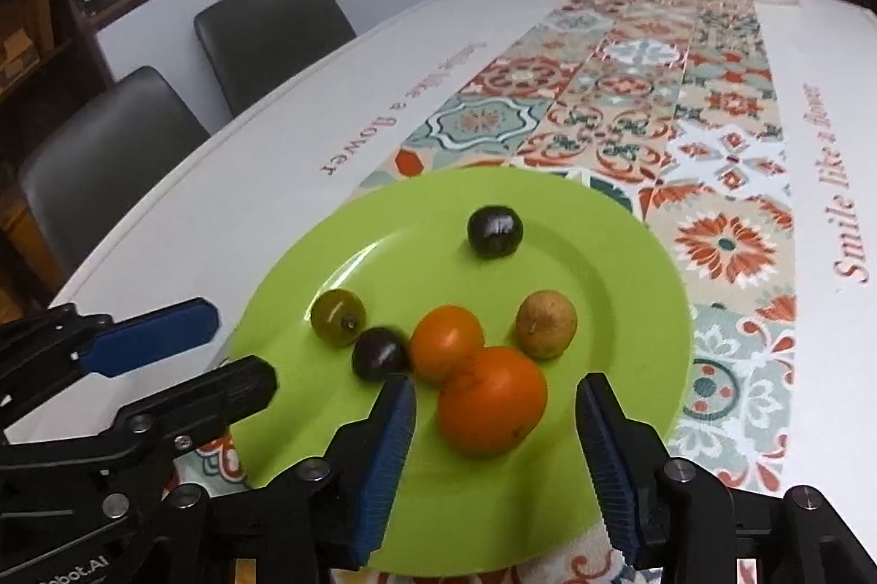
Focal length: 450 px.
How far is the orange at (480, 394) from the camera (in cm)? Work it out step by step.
Real span ≈ 3.4 cm
Edge pixels: (452, 373), (529, 431)
Apparent span = √((529 − 452)² + (431 − 373)²) = 96 px
Distance = focal length × real span / apparent span = 450 × 3.4 / 96 = 15.9 cm
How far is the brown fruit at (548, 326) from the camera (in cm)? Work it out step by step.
Real span ≈ 2.5 cm
Edge pixels: (518, 311), (572, 338)
Apparent span = √((572 − 518)² + (338 − 311)²) = 60 px
Distance = focal length × real span / apparent span = 450 × 2.5 / 60 = 18.8 cm
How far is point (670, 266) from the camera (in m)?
0.196
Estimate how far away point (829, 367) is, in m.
0.167
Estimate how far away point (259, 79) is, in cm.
85.0
